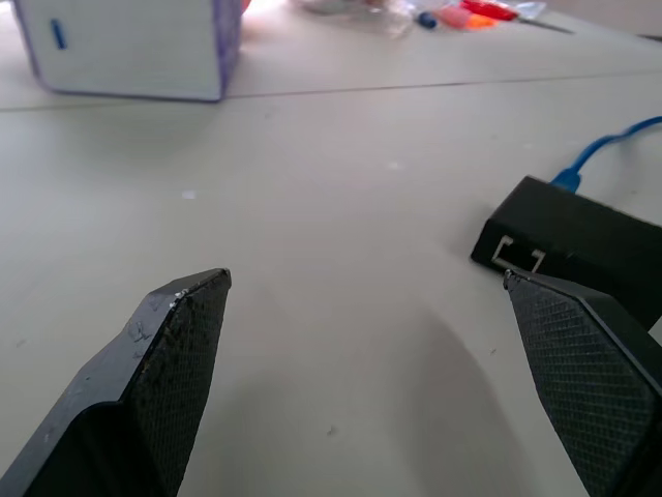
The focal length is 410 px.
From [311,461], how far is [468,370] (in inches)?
1.96

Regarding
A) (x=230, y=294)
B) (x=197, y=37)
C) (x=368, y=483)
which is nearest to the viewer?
(x=368, y=483)

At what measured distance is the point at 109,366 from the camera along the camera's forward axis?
0.06 meters

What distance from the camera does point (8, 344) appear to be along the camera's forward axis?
99 millimetres

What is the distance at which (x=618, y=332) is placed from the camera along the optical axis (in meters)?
0.06

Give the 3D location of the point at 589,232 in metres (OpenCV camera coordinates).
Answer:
(0.088, -0.006, 0.137)

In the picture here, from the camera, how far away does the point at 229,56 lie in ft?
0.81

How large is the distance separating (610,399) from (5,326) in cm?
13.3

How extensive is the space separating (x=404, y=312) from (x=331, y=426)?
0.04m

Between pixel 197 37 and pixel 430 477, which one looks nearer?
pixel 430 477

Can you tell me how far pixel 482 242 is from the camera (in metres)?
0.14

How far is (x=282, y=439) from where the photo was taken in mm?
89

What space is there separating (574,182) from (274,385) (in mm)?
163

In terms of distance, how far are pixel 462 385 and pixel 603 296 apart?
4.7 cm

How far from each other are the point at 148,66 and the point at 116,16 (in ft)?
0.08

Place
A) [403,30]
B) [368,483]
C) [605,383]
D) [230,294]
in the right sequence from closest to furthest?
[605,383] < [368,483] < [230,294] < [403,30]

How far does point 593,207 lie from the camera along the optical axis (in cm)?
14.9

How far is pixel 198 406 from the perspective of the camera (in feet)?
0.26

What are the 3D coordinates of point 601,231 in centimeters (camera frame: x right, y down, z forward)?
(9.3, -0.6, 13.8)

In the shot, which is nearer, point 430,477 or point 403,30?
point 430,477

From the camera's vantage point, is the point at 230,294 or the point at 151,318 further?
the point at 230,294

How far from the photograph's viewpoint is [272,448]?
8.7 centimetres

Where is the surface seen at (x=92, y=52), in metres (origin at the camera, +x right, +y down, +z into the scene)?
(-0.120, -0.100, 0.203)
